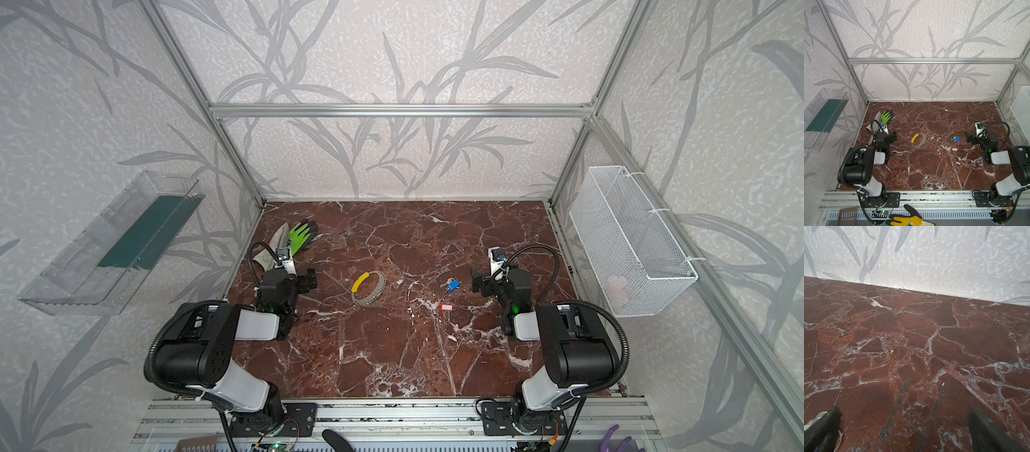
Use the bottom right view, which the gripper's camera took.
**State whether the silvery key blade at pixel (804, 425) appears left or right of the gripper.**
Left

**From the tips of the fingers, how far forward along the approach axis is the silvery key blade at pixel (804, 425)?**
0.036 m

